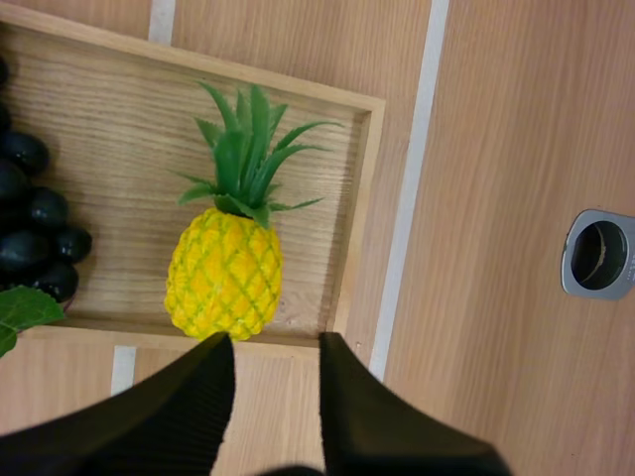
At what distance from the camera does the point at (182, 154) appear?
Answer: 216 millimeters
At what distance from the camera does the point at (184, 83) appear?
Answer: 210 millimeters
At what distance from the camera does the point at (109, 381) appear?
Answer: 233 millimeters
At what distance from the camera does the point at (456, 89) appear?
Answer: 254 millimeters
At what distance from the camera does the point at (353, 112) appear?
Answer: 230 millimeters
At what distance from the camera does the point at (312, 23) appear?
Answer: 229 millimeters
